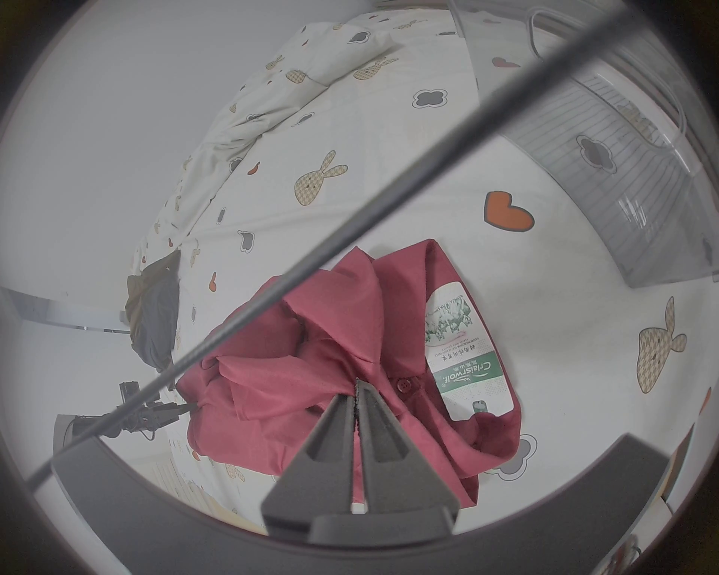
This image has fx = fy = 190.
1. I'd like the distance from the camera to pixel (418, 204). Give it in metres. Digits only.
0.16
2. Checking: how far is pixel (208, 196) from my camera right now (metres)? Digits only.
0.45
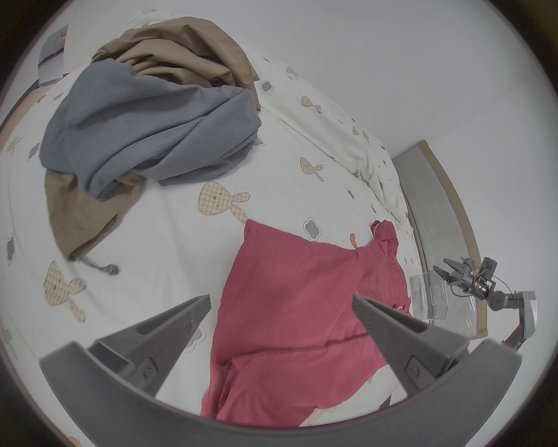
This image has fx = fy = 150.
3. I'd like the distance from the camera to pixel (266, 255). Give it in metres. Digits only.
0.21
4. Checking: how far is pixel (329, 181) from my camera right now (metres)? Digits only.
0.41
